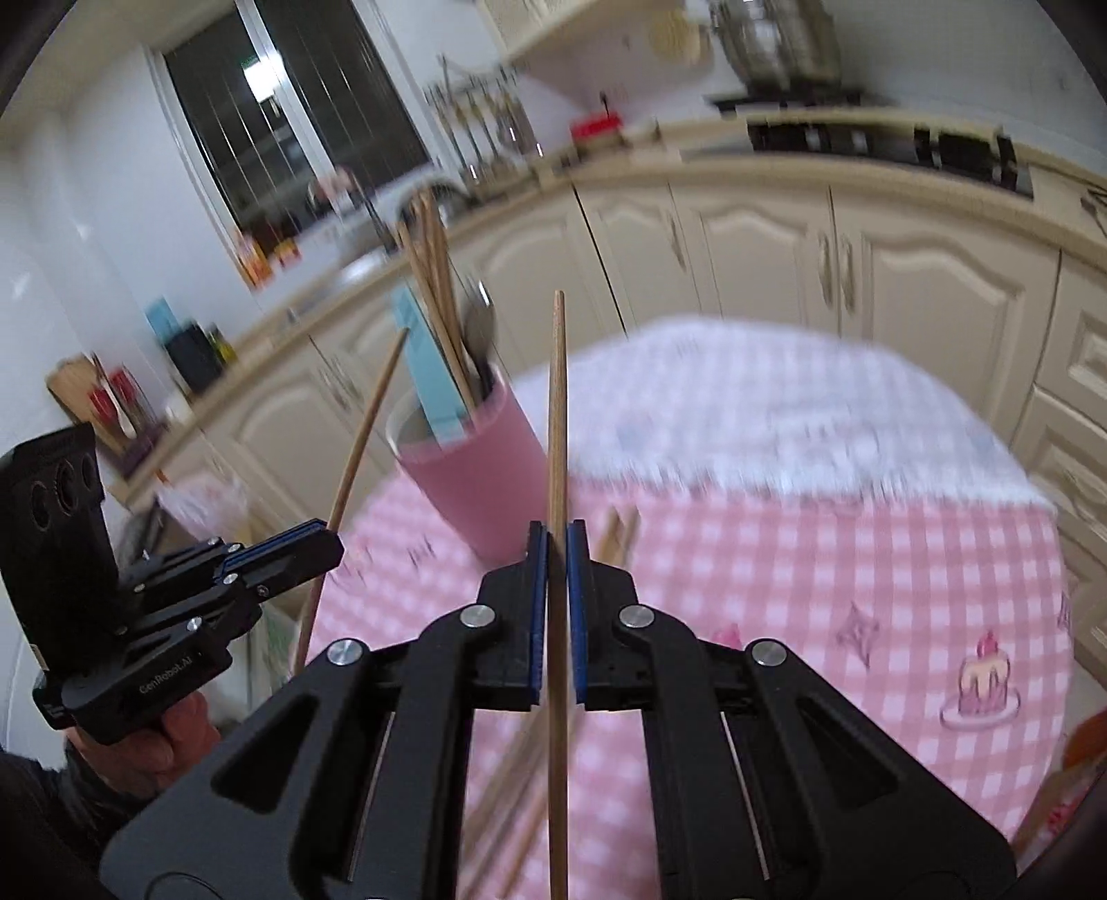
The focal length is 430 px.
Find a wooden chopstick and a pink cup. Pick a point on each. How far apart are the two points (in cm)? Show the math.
Wooden chopstick: pixel (559, 370), depth ≈ 15.5 cm
Pink cup: pixel (486, 482), depth ≈ 23.8 cm
Gap in the image plane ≈ 6.6 cm
Depth gap = 23.8 - 15.5 = 8.3 cm
Straight-line distance = √(gap in the image plane² + depth gap²) = √(6.6² + 8.3²) = 10.6 cm
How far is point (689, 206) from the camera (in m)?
0.815
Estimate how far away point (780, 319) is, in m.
0.794
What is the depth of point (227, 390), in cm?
89.0
